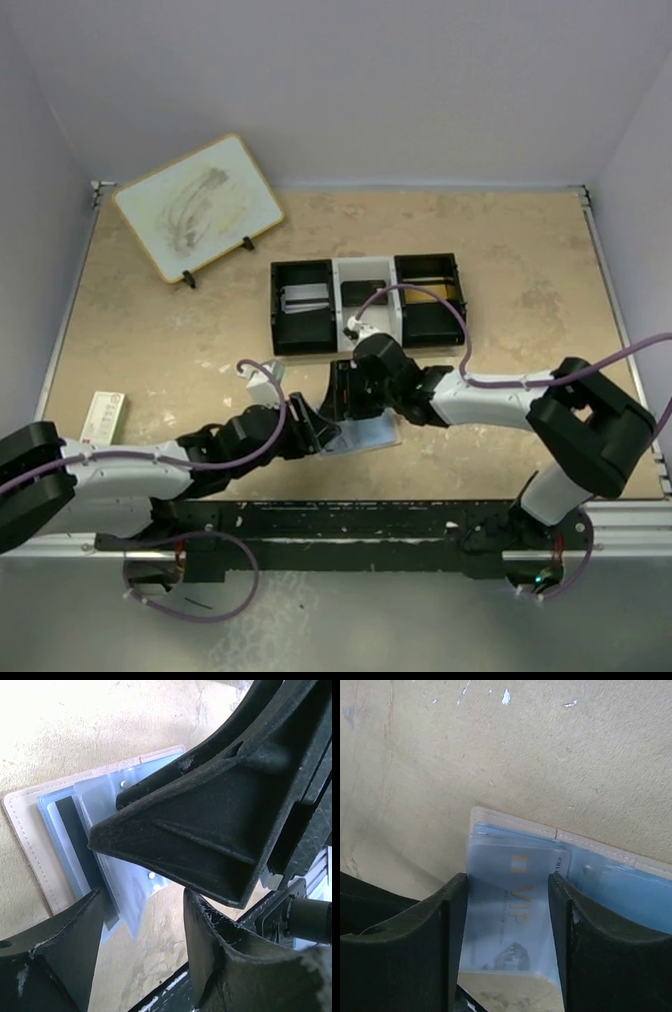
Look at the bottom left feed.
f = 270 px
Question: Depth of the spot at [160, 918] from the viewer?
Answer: 22.8 cm.

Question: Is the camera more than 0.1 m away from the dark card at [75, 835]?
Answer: Yes.

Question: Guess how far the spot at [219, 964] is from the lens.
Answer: 6.7 cm.

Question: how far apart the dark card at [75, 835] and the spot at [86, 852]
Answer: 1.3 cm.

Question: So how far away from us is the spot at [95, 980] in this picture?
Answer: 18.0 cm.

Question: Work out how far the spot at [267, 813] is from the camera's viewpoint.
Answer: 10.6 cm.

